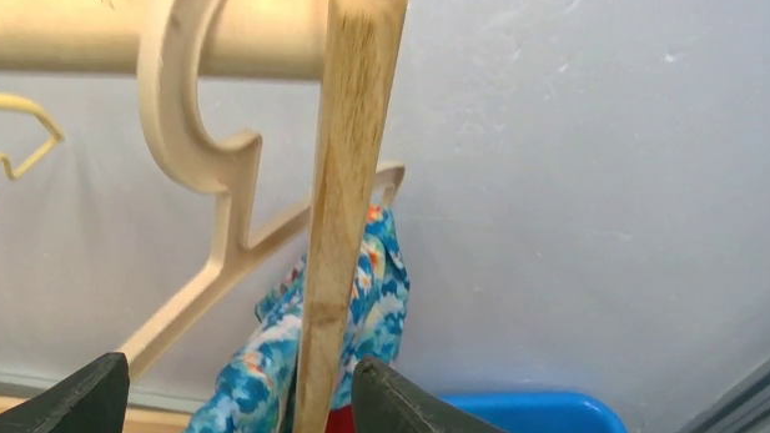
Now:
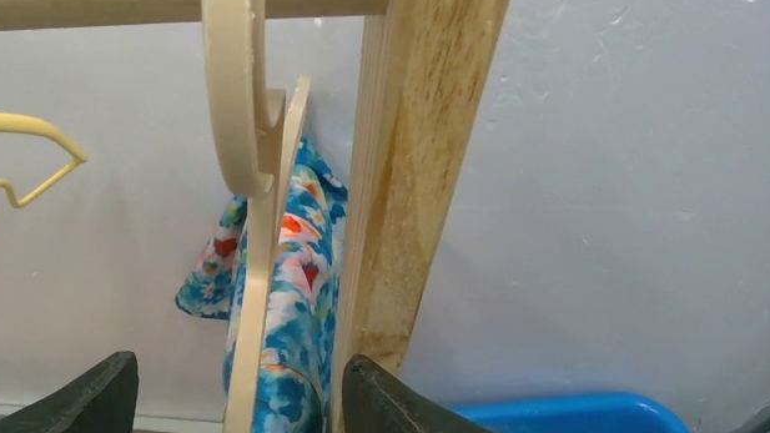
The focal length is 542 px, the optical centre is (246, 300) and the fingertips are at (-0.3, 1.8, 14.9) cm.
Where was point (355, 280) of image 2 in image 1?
[307, 262]
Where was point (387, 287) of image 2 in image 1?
[327, 267]
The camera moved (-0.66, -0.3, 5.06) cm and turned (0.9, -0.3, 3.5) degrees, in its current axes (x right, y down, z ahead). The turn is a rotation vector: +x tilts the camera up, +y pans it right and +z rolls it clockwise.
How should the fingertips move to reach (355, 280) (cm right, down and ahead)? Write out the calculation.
Same point in image 1: (307, 262)
Lens distortion: small
With the camera's turn undone = (307, 262) rotated by (-0.9, 0.3, -3.5) degrees = (308, 267)
Disparity in x = 308 − 355 = -47 px
Pixels from centre = 308 − 246 = 62 px
Depth = (focal length × move right − pixels from centre × move ahead) / disparity = (542 × (-0.66) − 62 × 5.06) / (-47) = (-357.72 − 313.72) / (-47) = -671.44 / (-47) = 14.3 cm
Right of the camera = (x − centre x) × depth / focal length = (355 − 246) × 14.3 / 542 = 2.9 cm
Down from the camera = (y − centre y) × depth / focal length = (280 − 300) × 14.3 / 542 = -0.5 cm
Offset = (right, down, depth) − fingertips = (2.9, -0.5, 14.3) − (-0.3, 1.8, 14.9) = (3.2, -2.3, -0.6) cm
Between the fingers? no
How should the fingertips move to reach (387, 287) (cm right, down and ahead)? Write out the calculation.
Same point in image 1: (327, 267)
Lens distortion: small
With the camera's turn undone = (327, 267) rotated by (-0.9, 0.3, -3.5) degrees = (328, 271)
Disparity in x = 328 − 387 = -59 px
Pixels from centre = 328 − 246 = 82 px
Depth = (focal length × move right − pixels from centre × move ahead) / disparity = (542 × (-0.66) − 82 × 5.06) / (-59) = (-357.72 − 414.92) / (-59) = -772.64 / (-59) = 13.1 cm
Right of the camera = (x − centre x) × depth / focal length = (387 − 246) × 13.1 / 542 = 3.4 cm
Down from the camera = (y − centre y) × depth / focal length = (287 − 300) × 13.1 / 542 = -0.3 cm
Offset = (right, down, depth) − fingertips = (3.4, -0.3, 13.1) − (-0.3, 1.8, 14.9) = (3.7, -2.1, -1.8) cm
Between the fingers? no
